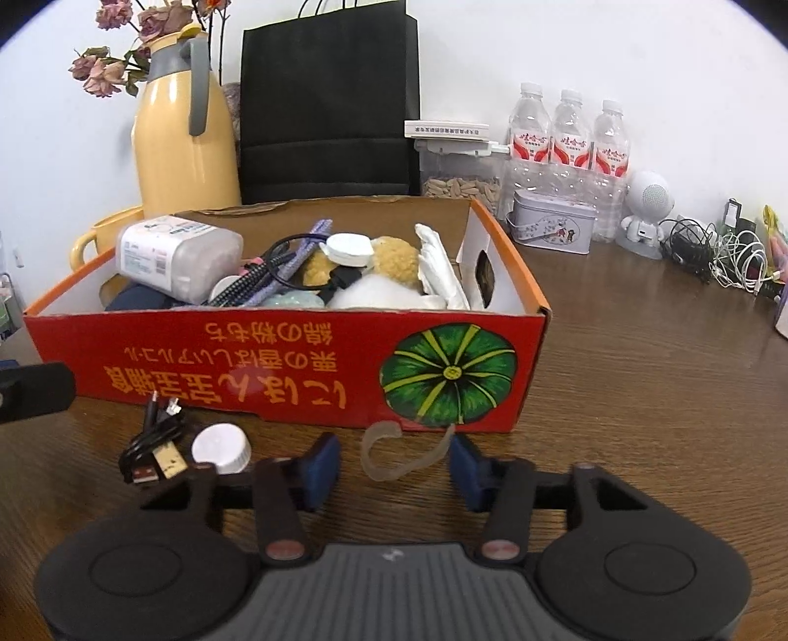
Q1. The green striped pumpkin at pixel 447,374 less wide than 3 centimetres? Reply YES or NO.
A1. NO

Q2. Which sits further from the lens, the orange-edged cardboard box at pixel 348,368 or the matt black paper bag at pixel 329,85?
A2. The matt black paper bag sits farther back.

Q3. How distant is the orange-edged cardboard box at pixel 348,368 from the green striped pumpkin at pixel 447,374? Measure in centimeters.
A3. About 4.2 centimetres.

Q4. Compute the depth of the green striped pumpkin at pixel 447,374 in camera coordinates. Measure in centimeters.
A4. Somewhere near 15.6 centimetres.

